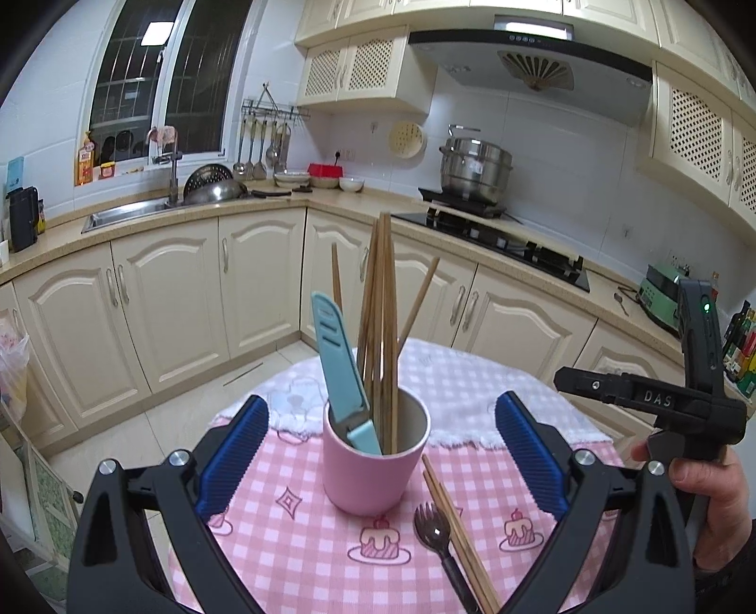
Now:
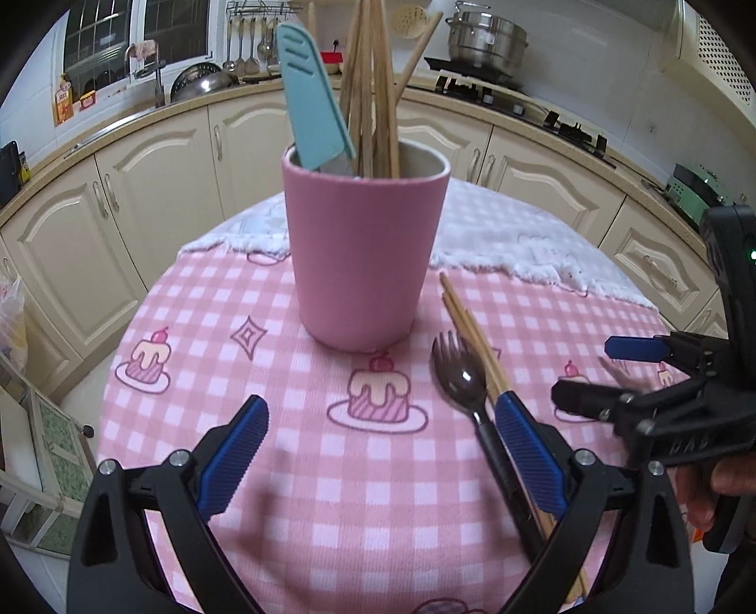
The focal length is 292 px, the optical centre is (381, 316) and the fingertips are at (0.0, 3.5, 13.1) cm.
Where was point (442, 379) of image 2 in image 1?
[420, 534]
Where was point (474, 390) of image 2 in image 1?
[441, 539]
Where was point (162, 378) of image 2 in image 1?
[225, 524]
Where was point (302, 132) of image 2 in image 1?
[334, 390]
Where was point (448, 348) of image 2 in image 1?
[425, 514]
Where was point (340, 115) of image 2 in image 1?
[359, 379]
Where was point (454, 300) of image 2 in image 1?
[432, 475]
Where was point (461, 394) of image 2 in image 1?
[432, 542]
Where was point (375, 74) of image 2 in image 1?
[384, 337]
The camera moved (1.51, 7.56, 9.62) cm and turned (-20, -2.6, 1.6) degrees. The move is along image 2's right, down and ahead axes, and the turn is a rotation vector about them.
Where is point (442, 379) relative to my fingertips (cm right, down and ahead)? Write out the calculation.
Same point in image 1: (420, 534)
Lens distortion: too large to triangulate
Depth ≈ 16.4 cm
Right of the camera ≈ 3.6 cm
Down from the camera ≈ 3.7 cm
Offset = (right, down, depth) - fingertips = (3.6, 3.7, 16.4) - (0.0, 3.5, 13.1) = (3.6, 0.2, 3.3) cm
Between the fingers? no
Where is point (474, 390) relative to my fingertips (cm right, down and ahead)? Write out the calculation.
Same point in image 1: (441, 539)
Lens distortion: too large to triangulate
Depth ≈ 15.7 cm
Right of the camera ≈ 5.3 cm
Down from the camera ≈ 4.3 cm
Offset = (right, down, depth) - fingertips = (5.3, 4.3, 15.7) - (0.0, 3.5, 13.1) = (5.3, 0.8, 2.6) cm
Between the fingers? no
